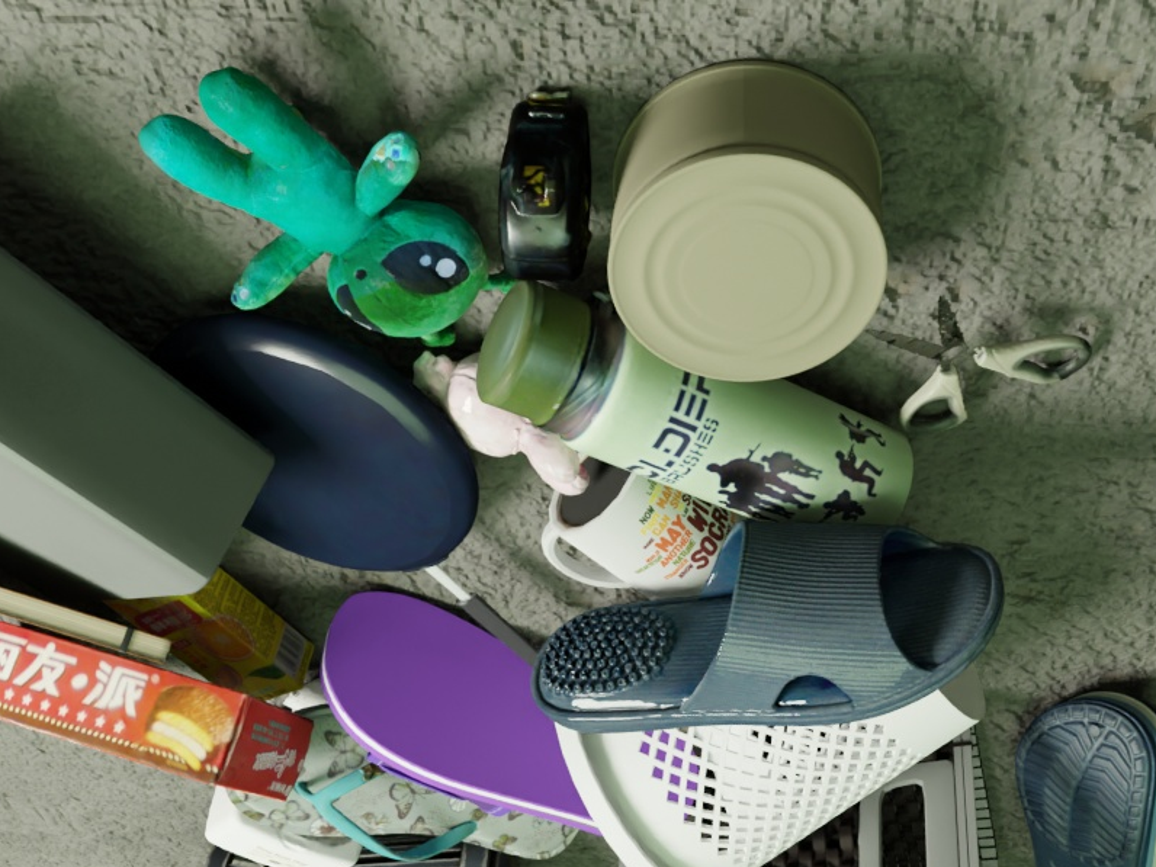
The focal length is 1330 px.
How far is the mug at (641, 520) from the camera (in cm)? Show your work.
Opposite edges: (549, 505), (713, 569)
True span parallel to the image plane ≈ 10.2 cm
Apparent span = sqrt((713 - 549)^2 + (569 - 505)^2) = 176 px
Distance from the camera = focal length * true span / apparent span = 1330 * 10.2 / 176 = 77.1 cm
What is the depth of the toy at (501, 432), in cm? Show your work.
Opposite edges: (424, 353), (572, 495)
True span parallel to the image plane ≈ 11.1 cm
Apparent span = sqrt((572 - 424)^2 + (495 - 353)^2) = 205 px
Distance from the camera = focal length * true span / apparent span = 1330 * 11.1 / 205 = 72.0 cm
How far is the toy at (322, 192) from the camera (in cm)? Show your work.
Opposite edges: (240, 69), (428, 346)
True span parallel to the image plane ≈ 15.8 cm
Apparent span = sqrt((428 - 240)^2 + (346 - 69)^2) = 335 px
Distance from the camera = focal length * true span / apparent span = 1330 * 15.8 / 335 = 62.7 cm
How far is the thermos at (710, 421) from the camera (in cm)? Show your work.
Opposite edges: (485, 333), (900, 515)
True span parallel to the image plane ≈ 23.5 cm
Apparent span = sqrt((900 - 485)^2 + (515 - 333)^2) = 453 px
Distance from the camera = focal length * true span / apparent span = 1330 * 23.5 / 453 = 69.0 cm
